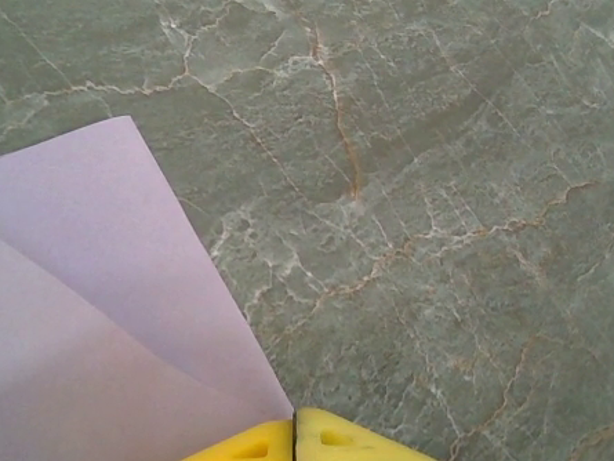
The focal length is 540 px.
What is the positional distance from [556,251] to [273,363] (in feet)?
0.277

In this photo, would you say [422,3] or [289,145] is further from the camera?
[422,3]

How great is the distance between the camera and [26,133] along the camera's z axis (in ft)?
0.304

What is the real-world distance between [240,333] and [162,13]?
0.067m

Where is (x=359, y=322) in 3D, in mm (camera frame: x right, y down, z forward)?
(11, 19, 110)

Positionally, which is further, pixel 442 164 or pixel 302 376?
pixel 442 164

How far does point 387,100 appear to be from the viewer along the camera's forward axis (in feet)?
0.430

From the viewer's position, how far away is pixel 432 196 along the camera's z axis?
12.8cm

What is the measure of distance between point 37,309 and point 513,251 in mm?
106

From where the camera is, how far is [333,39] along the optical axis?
130 millimetres

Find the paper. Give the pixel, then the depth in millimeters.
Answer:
[28,351], 82 millimeters

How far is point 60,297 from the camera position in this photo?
8.6 cm

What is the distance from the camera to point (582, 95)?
0.548 feet

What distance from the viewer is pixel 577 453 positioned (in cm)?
12.5

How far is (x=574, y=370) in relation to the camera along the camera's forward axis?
0.433ft

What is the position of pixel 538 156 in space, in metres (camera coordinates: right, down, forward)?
(0.063, -0.020, 0.149)

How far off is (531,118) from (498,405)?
0.264ft
